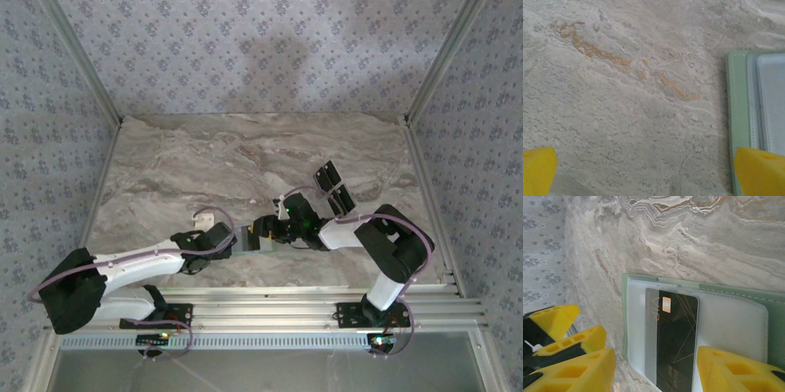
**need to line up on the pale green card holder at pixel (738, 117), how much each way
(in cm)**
right: 6.4 cm, up: 0.2 cm

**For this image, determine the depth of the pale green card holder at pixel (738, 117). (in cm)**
12.1 cm

